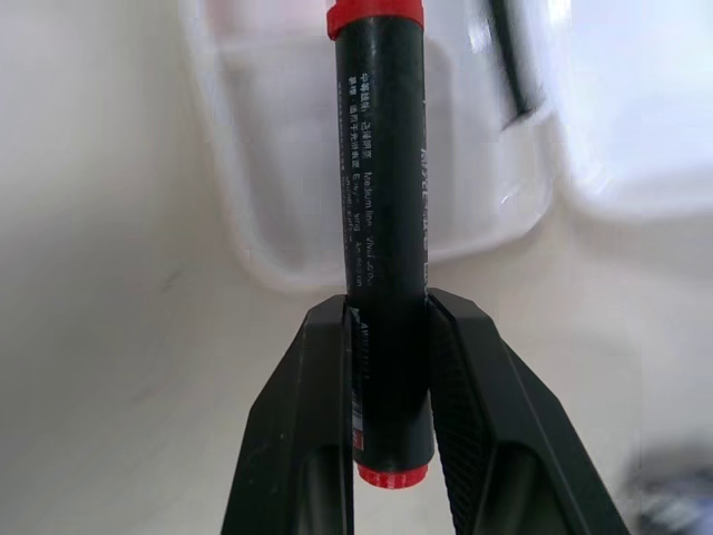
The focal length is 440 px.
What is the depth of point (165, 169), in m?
0.12
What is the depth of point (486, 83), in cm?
13.7
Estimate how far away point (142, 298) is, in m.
0.12
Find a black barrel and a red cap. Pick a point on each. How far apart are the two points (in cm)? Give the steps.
Black barrel: at (380, 49), depth ≈ 8.1 cm
Red cap: at (399, 479), depth ≈ 9.4 cm
Offset in the image plane ≈ 8.7 cm
Depth offset = 9.4 - 8.1 = 1.3 cm
Distance = sqrt(offset in the image plane^2 + depth offset^2) = sqrt(8.7^2 + 1.3^2) = 8.8 cm
